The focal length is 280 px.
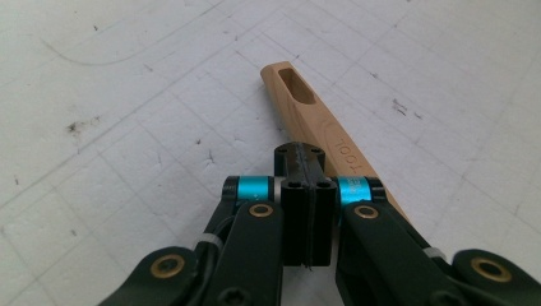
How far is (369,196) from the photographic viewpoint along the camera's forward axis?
77mm

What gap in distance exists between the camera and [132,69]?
0.427 feet

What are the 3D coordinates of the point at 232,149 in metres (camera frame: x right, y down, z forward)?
(-0.016, -0.001, 0.117)

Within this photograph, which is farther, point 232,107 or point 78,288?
point 232,107

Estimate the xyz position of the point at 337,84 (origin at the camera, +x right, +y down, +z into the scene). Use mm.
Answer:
(33, -34, 136)

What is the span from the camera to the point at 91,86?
125 mm

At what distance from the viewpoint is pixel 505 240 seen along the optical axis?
0.361 feet

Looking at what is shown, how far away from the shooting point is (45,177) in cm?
10.6

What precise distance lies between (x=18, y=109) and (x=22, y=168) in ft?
0.10

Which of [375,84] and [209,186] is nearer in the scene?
[209,186]

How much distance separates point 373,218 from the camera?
6.6 cm

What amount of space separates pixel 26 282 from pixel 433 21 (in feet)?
0.74

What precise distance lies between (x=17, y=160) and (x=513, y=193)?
205 millimetres

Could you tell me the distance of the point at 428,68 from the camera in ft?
0.48

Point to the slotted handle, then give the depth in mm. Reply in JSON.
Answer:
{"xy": [319, 120], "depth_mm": 100}

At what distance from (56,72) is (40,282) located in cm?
9.0

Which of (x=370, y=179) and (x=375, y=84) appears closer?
(x=370, y=179)

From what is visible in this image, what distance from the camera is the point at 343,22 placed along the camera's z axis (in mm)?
156
